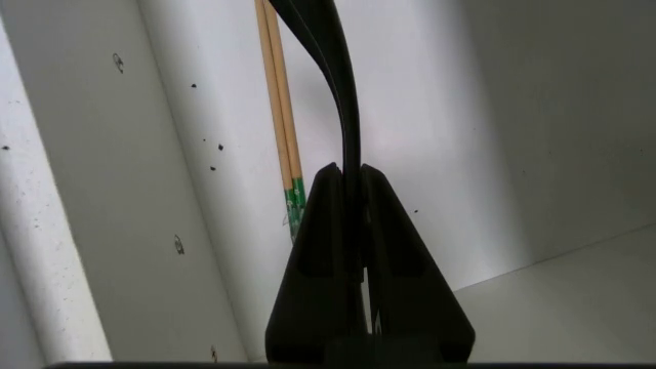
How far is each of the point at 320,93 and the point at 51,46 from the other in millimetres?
150

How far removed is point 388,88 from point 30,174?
8.12 inches

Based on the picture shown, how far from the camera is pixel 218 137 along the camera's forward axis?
24.1 cm

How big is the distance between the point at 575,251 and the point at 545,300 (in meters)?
0.069

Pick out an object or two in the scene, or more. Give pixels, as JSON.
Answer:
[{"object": "slim black spoon", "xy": [338, 92]}]

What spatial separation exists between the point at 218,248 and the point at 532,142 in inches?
9.66

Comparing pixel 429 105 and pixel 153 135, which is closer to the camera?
pixel 153 135

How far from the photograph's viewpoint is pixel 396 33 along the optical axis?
240 millimetres

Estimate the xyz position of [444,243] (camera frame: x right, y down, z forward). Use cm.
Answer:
(8.9, 4.3, 24.4)

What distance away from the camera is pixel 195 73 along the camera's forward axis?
9.39 inches

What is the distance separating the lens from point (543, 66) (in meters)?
0.246

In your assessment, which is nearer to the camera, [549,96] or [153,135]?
[153,135]

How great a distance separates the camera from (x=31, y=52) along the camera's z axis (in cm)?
11.6

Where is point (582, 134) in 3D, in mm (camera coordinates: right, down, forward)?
(196, -38, 247)

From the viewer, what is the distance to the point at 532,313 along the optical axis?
19.6 cm

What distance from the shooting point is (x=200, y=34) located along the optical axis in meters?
0.237

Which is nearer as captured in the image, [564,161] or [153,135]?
[153,135]

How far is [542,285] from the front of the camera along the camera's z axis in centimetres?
21.9
